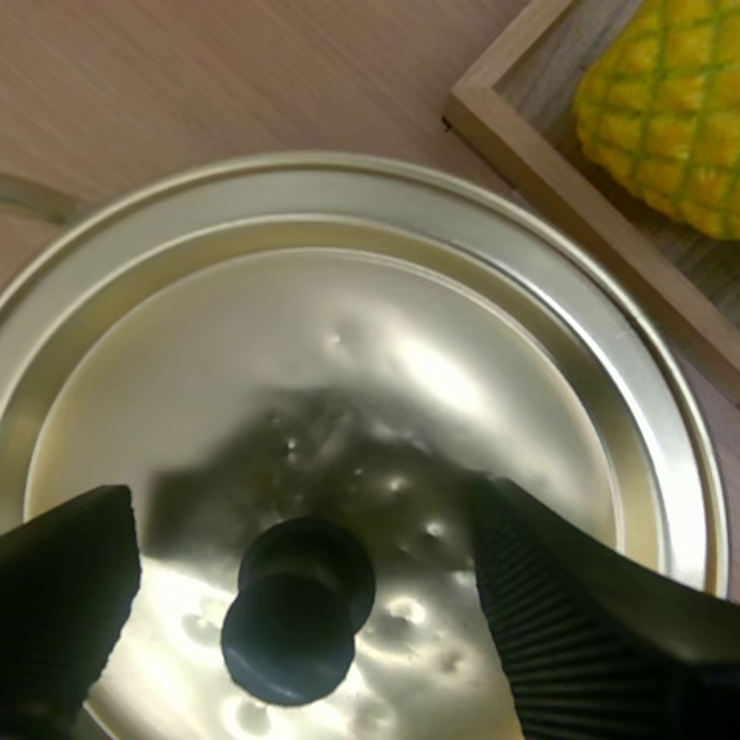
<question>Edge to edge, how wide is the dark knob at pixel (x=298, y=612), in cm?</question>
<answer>2.1 centimeters</answer>
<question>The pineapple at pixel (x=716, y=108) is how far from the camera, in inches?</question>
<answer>4.9 inches</answer>
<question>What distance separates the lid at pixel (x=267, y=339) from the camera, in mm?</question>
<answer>125 millimeters</answer>
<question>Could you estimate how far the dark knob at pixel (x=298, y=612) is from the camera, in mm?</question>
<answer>96 millimeters</answer>
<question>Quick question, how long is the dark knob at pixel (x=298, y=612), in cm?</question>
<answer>3.5 centimeters</answer>
